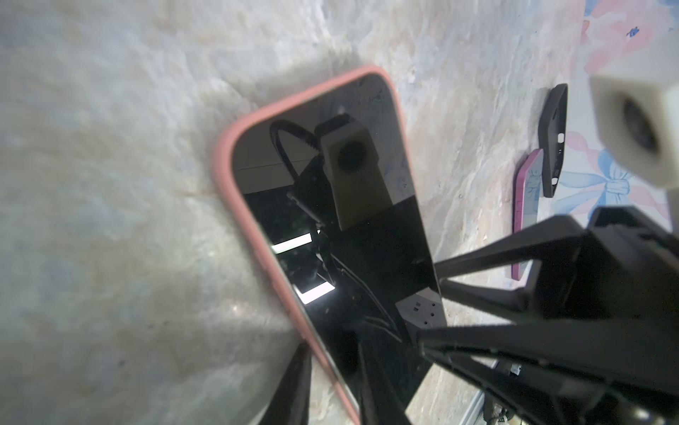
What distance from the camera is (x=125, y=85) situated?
0.173ft

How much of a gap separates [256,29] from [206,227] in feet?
0.182

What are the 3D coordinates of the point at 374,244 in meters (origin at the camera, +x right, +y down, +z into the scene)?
(0.017, 0.010, 0.097)

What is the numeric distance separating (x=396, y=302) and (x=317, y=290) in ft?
0.139

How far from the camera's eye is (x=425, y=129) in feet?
0.434

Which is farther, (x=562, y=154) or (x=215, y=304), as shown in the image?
(x=562, y=154)

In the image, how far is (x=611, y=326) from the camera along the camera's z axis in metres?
0.080

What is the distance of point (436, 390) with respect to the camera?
19.5 cm

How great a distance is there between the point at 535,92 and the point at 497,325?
0.283 meters

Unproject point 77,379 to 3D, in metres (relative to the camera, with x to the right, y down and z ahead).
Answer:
(-0.059, 0.035, 0.054)

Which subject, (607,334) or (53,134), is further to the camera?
(607,334)

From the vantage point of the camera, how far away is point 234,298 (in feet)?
0.247

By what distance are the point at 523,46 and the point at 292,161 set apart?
0.271 m

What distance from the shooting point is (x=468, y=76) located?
6.16 inches

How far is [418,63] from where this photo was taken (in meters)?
0.121

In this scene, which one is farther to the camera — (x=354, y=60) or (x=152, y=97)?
(x=354, y=60)

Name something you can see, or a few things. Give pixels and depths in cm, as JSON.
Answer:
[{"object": "pink phone case", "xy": [224, 159], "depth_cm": 6.4}]

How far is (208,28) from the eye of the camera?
2.41 inches
